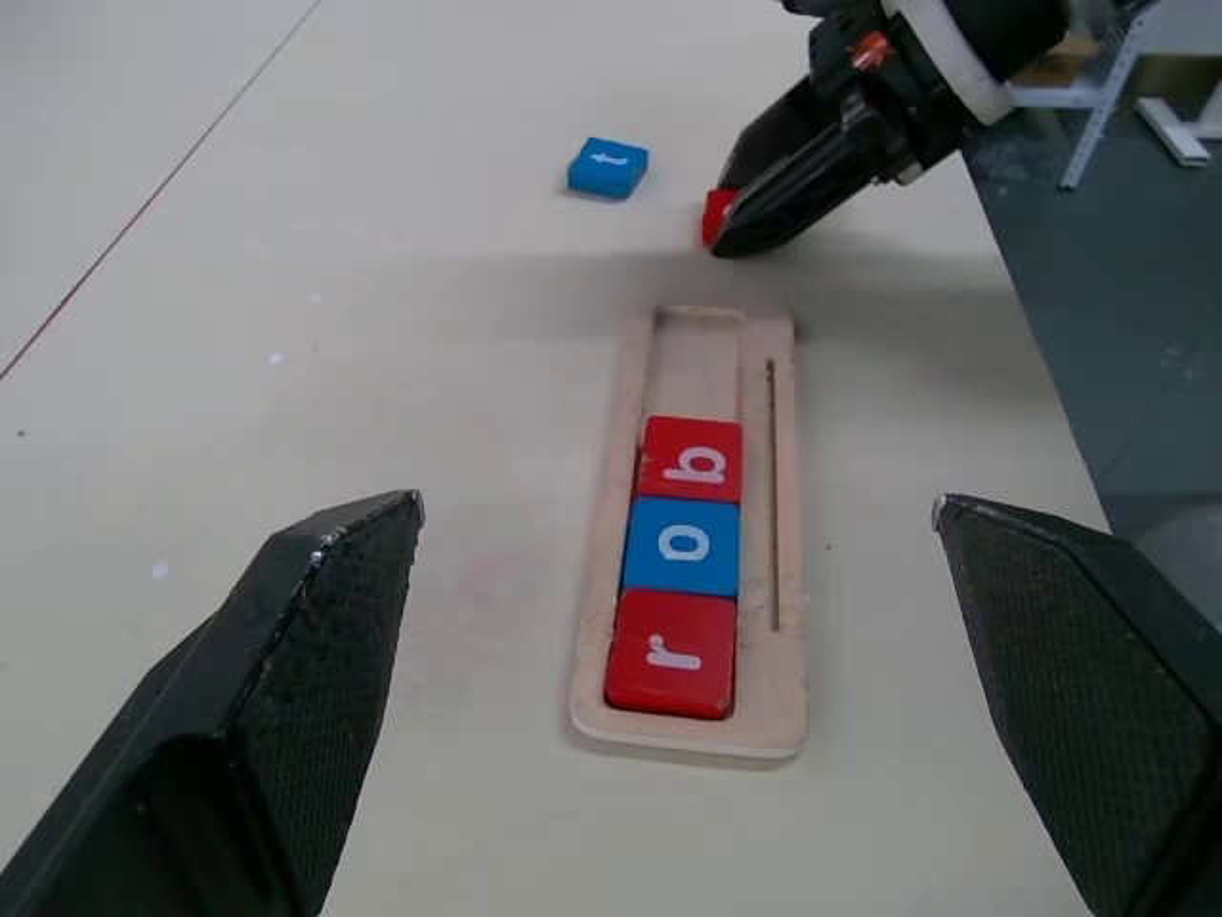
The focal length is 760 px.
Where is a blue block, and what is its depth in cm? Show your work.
Position in the image: (690, 530)
Edge pixels: (628, 541), (737, 551)
Size in pixels = sqrt((737 - 628)^2 + (551 - 541)^2) = 109 px
Real size: about 3.0 cm
Depth = focal length * real size / size in pixels = 760 * 3.0 / 109 = 20.9 cm
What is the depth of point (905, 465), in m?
0.238
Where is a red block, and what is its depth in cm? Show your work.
Position in the image: (673, 648)
Edge pixels: (611, 647), (732, 660)
Size in pixels = sqrt((732 - 611)^2 + (660 - 647)^2) = 122 px
Real size: about 3.1 cm
Depth = focal length * real size / size in pixels = 760 * 3.1 / 122 = 19.3 cm
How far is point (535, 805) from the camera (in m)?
0.172
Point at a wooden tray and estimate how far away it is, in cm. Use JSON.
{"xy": [715, 363], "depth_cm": 26.3}
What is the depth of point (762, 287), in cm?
29.5
